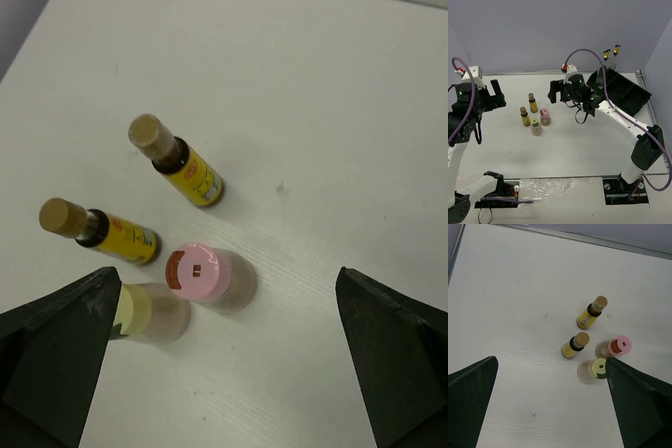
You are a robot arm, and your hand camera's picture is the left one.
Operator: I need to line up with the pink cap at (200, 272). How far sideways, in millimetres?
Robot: Probably 20 mm to the left.
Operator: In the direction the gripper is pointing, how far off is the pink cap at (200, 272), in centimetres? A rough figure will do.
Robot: Looks like 8 cm.
